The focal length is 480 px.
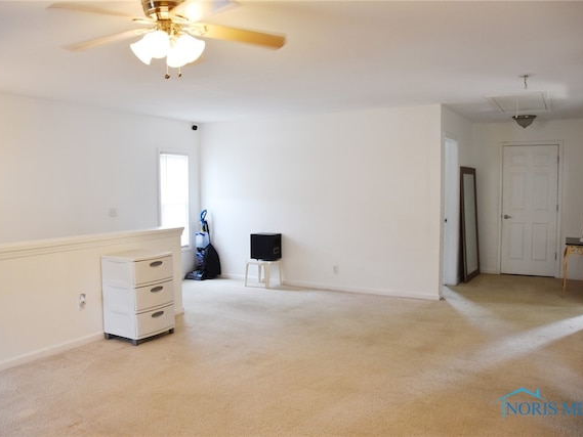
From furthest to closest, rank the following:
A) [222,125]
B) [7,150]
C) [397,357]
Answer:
1. [222,125]
2. [7,150]
3. [397,357]

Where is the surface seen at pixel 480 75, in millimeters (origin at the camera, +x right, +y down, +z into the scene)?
(1617, -1231, 4171)

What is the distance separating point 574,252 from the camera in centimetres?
602

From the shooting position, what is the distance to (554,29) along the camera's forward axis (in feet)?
9.83

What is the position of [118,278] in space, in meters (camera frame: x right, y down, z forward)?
(-1.53, 0.53, 4.23)

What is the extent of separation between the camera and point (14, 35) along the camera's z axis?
9.82 ft

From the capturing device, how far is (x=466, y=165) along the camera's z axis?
728 centimetres

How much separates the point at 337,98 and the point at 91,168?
2.99 m

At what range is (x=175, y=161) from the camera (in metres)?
7.07

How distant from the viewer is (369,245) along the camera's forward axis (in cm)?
620

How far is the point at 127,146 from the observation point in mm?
6150

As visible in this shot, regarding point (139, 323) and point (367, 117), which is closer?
point (139, 323)

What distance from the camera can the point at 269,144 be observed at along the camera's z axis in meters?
6.85

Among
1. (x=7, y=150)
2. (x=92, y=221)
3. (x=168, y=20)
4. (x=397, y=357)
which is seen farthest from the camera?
(x=92, y=221)

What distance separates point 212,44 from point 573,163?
606 centimetres

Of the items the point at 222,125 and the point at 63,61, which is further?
the point at 222,125

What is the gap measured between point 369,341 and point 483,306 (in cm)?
193

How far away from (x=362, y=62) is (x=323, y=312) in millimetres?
2692

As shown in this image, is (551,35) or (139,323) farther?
(139,323)

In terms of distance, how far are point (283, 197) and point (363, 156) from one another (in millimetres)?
1307

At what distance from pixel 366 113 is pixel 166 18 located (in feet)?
13.3

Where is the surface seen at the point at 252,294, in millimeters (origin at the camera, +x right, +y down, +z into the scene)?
(-498, 969, 6156)

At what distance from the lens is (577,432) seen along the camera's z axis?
8.97 ft
